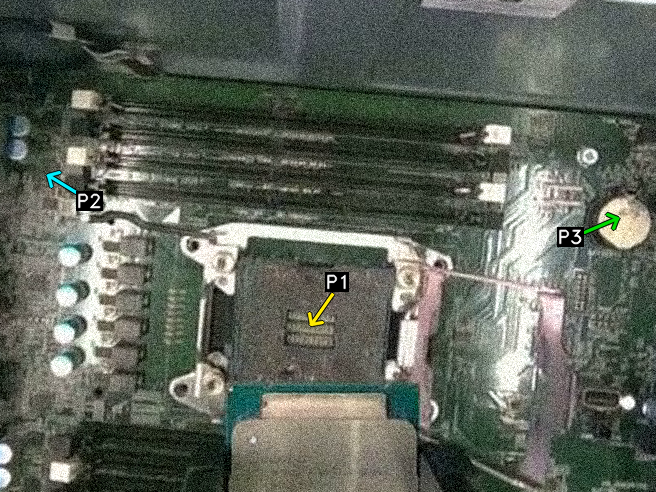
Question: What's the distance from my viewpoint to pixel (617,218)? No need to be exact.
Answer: about 252 mm

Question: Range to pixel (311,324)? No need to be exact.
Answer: about 250 mm

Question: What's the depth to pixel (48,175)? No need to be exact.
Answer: about 243 mm

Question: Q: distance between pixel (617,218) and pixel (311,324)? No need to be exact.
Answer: about 121 mm

